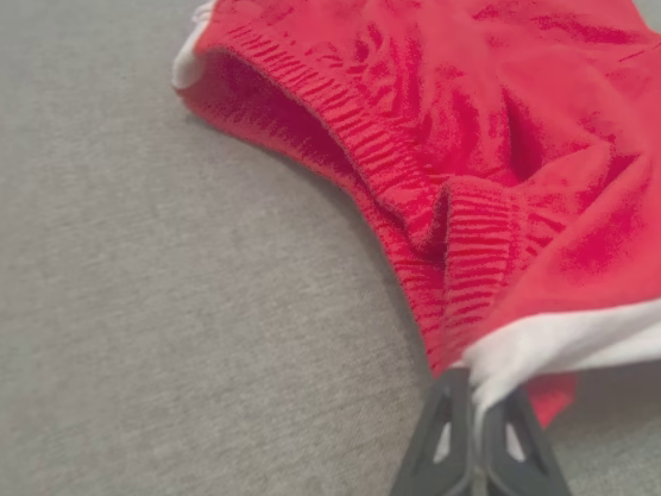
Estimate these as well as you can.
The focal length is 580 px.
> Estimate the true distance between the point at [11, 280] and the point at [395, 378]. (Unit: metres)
0.107 m
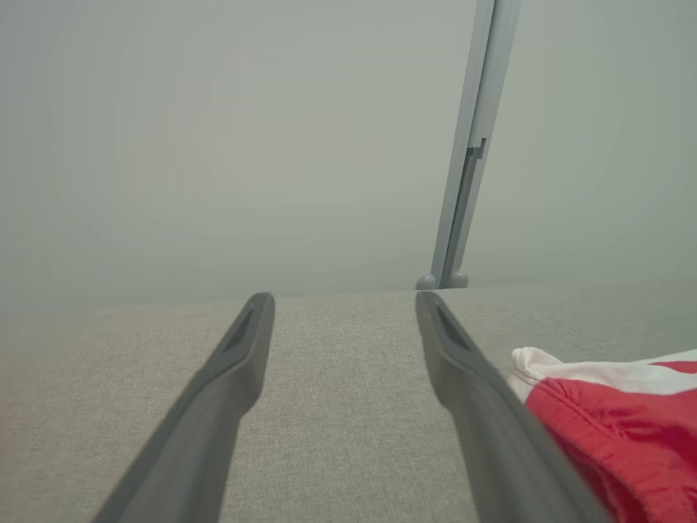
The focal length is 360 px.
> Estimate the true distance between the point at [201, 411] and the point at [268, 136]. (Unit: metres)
0.544 m
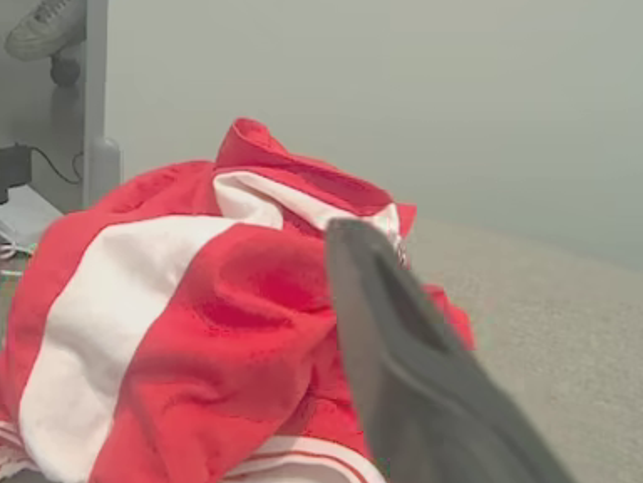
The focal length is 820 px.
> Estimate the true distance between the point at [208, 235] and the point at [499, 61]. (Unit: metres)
0.556 m
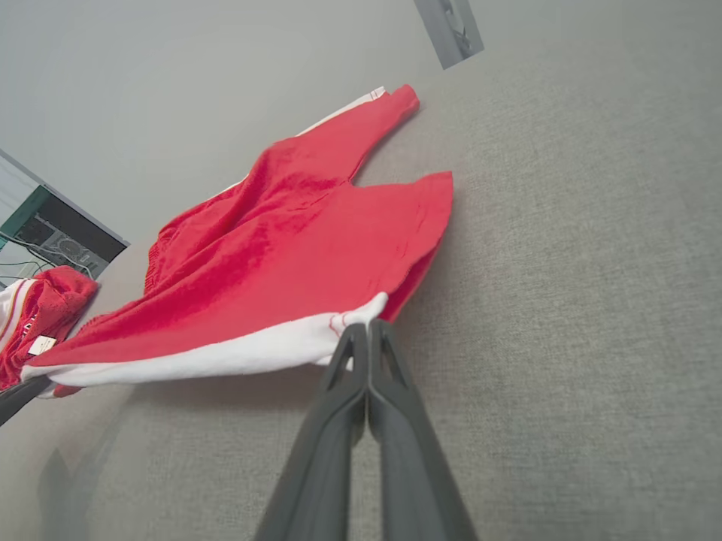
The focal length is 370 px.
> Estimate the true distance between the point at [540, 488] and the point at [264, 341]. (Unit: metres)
0.126 m
